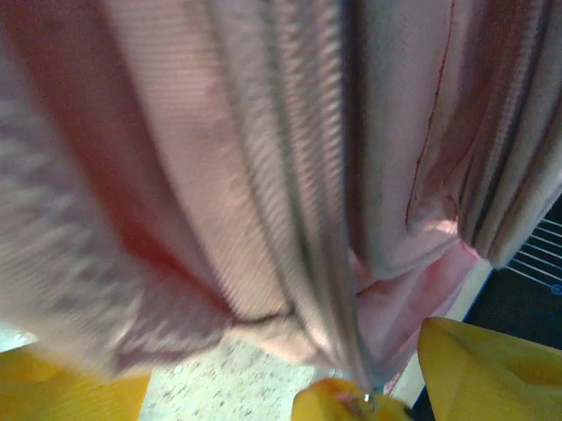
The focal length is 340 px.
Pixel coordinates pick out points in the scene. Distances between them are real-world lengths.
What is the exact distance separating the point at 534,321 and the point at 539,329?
0.014m

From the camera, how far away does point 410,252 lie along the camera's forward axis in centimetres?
12.5

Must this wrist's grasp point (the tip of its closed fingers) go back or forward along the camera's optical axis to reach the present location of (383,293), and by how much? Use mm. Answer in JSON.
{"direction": "forward", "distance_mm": 51}

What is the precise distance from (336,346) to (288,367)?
155mm

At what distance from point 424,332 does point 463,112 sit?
0.058 m

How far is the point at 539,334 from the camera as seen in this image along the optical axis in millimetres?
571

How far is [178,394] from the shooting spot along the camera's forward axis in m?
0.166

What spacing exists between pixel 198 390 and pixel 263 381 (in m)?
0.055

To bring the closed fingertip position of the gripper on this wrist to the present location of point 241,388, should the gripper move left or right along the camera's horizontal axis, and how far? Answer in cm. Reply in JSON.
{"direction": "left", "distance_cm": 2.5}

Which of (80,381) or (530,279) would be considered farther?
(530,279)

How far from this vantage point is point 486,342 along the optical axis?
73 mm

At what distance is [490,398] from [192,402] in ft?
0.514

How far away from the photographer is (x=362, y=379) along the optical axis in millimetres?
110

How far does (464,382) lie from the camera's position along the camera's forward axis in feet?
0.226

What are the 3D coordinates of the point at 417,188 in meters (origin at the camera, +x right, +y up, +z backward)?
(0.040, 0.006, -0.100)

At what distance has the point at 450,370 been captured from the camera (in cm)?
7.5

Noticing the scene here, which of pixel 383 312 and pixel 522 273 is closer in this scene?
pixel 383 312

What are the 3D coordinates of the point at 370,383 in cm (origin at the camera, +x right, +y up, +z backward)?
(3.0, -5.9, -11.5)

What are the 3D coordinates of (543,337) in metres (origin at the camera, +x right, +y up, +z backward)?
(0.441, -0.214, -0.567)

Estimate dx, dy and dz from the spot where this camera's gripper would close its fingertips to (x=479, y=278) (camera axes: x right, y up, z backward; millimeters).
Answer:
(322, -77, -457)

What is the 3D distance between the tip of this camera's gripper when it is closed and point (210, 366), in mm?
100

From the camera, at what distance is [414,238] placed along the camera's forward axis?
12.0cm

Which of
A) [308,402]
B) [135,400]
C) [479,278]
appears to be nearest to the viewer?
[135,400]

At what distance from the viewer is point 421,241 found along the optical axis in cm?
12.6

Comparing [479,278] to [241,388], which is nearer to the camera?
[241,388]

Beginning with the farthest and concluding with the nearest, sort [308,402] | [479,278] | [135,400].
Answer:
[479,278] → [308,402] → [135,400]

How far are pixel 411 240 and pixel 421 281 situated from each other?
0.186ft
